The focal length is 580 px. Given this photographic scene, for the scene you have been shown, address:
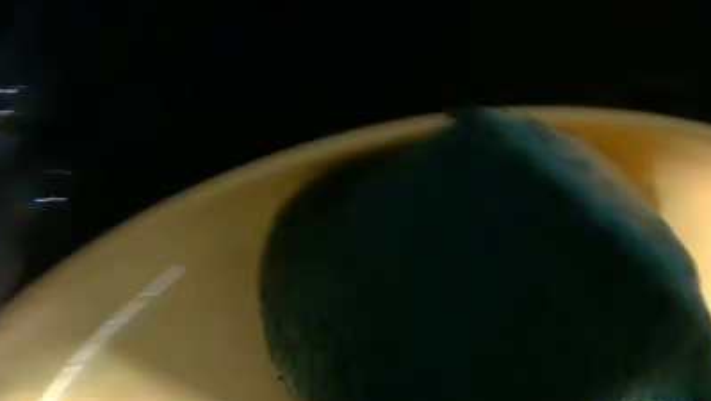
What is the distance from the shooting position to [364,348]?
0.07 m

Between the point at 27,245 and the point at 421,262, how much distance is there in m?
0.06

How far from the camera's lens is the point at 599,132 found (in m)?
0.08

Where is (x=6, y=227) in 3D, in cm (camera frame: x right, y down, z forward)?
(-5.2, 0.4, 8.5)

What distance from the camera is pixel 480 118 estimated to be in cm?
7.8

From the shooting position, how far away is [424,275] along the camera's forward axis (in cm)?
6.8

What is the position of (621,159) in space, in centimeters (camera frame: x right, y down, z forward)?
(4.0, -0.6, 8.6)

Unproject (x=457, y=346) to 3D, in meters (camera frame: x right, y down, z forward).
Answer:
(0.012, 0.017, 0.066)

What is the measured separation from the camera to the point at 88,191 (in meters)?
0.08

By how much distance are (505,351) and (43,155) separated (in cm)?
6.8

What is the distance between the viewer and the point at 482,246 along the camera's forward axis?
0.07 m

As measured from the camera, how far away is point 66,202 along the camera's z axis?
8.4 cm

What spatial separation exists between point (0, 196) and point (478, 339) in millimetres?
70

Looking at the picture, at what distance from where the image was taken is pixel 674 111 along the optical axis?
0.09 metres

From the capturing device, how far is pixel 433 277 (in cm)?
6.8

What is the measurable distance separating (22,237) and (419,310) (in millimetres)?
60
